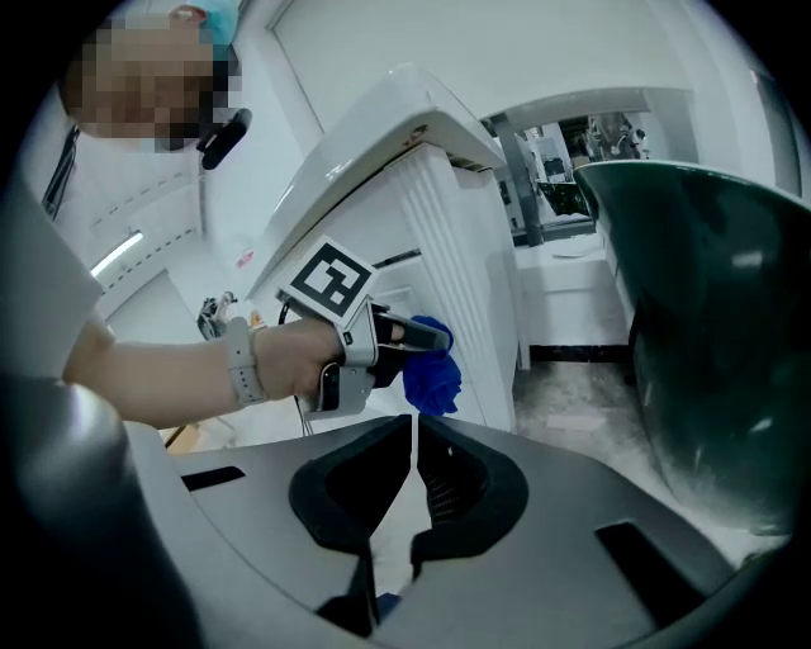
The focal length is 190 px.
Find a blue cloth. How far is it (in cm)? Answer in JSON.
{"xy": [432, 377], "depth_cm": 21.3}
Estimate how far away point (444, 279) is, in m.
0.208
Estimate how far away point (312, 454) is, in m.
0.063
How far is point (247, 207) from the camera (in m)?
1.217
